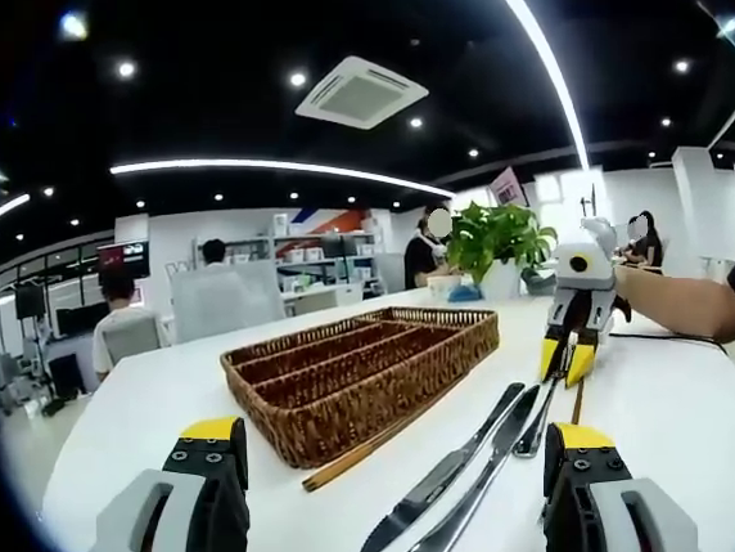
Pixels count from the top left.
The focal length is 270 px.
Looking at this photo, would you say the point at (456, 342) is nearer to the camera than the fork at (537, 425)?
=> no
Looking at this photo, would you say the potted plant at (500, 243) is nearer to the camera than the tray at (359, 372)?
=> no
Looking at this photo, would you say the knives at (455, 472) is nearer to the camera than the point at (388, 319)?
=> yes
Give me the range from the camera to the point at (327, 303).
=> The camera is 305.0 centimeters from the point at (327, 303).
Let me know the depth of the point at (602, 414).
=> I'd say 13.5 centimeters.
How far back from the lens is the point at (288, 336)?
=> Close to 42.0 centimeters.
